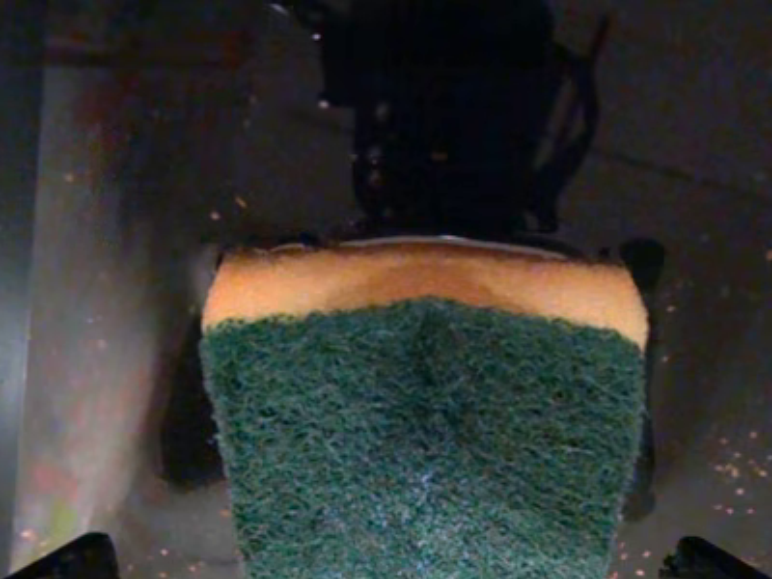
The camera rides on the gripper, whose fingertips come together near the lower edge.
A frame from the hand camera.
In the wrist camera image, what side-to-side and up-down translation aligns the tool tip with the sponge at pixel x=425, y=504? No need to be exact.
0 cm to the right, then 2 cm up
